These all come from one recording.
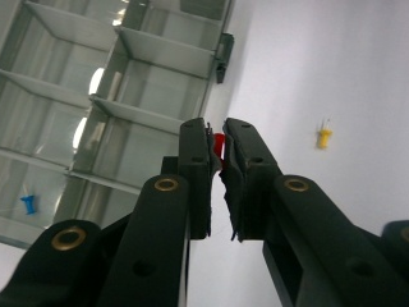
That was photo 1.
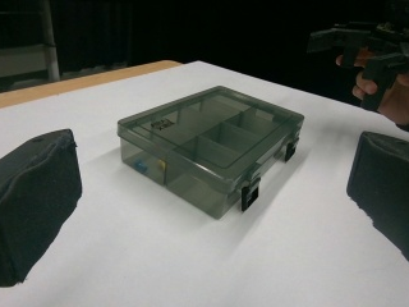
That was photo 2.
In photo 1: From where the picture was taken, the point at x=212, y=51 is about 176 millimeters away.
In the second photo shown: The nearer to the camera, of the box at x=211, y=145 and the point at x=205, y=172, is the point at x=205, y=172.
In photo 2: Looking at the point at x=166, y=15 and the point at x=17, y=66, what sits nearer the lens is the point at x=166, y=15.
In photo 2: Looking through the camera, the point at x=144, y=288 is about 179 millimeters away.
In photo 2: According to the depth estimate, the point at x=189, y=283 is 188 millimeters from the camera.
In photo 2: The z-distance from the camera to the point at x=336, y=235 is 248 millimeters.
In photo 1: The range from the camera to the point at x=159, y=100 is 214 millimeters.
